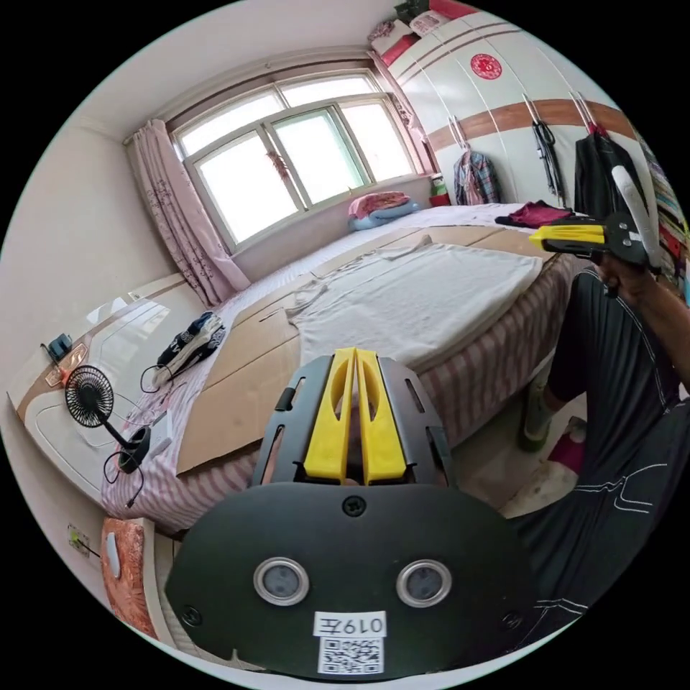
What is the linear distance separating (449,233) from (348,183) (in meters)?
2.94

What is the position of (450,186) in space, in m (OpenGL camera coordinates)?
(1.691, 2.688, -2.417)

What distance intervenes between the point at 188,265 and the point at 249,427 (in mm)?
3006

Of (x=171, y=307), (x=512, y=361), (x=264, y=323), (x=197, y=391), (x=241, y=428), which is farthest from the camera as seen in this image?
(x=171, y=307)

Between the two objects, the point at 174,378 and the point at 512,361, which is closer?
the point at 512,361

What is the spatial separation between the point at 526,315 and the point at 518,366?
0.19m

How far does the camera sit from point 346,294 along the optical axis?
783mm

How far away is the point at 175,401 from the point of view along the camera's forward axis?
75.7 centimetres

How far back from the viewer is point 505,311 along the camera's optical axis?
414 mm

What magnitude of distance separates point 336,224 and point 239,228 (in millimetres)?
1568

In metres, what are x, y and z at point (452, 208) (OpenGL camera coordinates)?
(1.161, 1.562, -1.737)

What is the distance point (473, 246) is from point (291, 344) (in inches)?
32.69

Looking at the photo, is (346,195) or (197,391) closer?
(197,391)

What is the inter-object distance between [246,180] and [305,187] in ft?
3.26

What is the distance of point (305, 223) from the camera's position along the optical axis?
266.8cm

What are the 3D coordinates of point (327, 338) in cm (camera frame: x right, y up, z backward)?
(-5.6, 3.3, -56.9)

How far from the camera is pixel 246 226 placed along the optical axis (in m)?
2.65

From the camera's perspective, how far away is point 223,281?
2.52 m

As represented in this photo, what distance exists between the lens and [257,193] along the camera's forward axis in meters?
2.47

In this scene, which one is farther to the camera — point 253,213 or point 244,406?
point 253,213

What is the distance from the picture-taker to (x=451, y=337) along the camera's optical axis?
404mm

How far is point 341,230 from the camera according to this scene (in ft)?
9.35

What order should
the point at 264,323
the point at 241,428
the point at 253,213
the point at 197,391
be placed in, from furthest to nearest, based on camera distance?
the point at 253,213 > the point at 264,323 > the point at 197,391 > the point at 241,428
